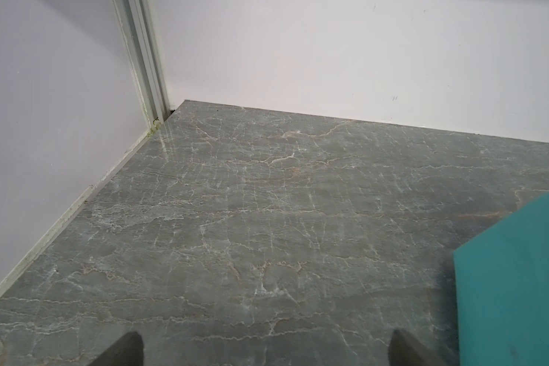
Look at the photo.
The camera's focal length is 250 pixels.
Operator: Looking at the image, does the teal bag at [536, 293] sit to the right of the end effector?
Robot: Yes
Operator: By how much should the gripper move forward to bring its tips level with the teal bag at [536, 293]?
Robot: 0.037 m
